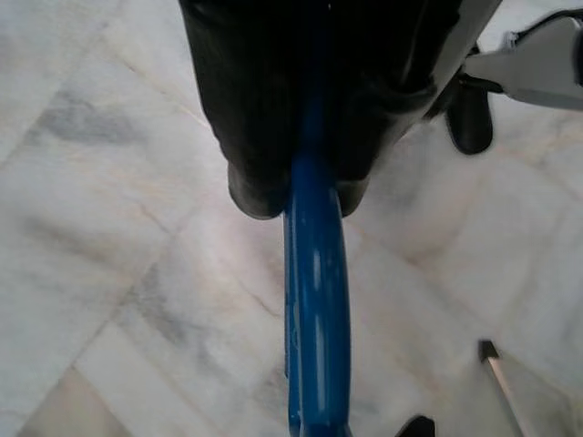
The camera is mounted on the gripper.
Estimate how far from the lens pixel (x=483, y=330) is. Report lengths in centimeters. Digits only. 62.0
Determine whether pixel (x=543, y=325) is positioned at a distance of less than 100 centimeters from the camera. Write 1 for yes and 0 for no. 1
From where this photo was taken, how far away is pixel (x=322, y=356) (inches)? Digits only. 2.5
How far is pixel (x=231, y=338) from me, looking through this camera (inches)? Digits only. 25.2
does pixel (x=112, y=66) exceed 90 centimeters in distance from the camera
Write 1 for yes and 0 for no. 0
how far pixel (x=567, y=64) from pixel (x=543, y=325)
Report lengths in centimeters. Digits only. 47.6
